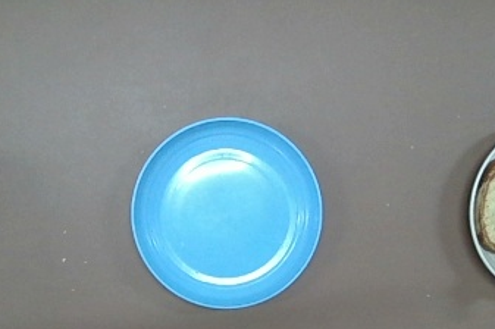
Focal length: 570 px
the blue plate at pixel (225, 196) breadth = 20 cm
